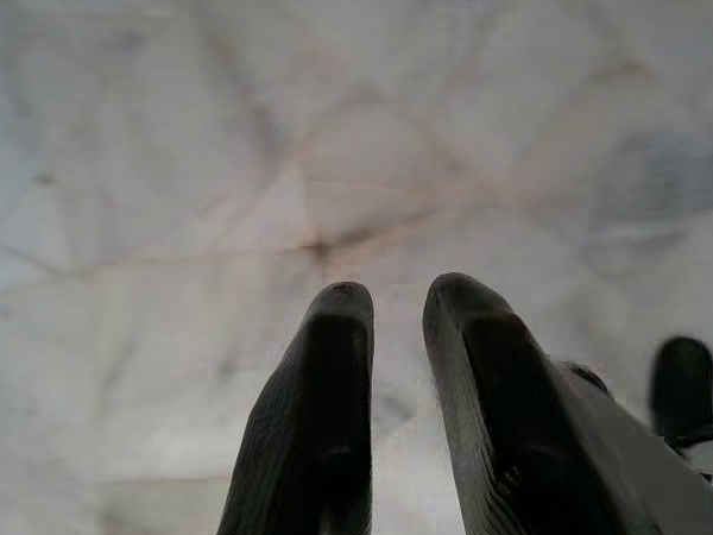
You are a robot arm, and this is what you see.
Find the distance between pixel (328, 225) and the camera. Pixel (328, 225) sits about 28.2 in away.
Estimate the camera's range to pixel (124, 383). Pixel (124, 383) sits about 30.4 in away.
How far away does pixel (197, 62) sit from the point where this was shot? Close to 31.4 in.
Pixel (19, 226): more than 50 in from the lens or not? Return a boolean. false
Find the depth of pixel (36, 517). I'd estimate 31.3 in.
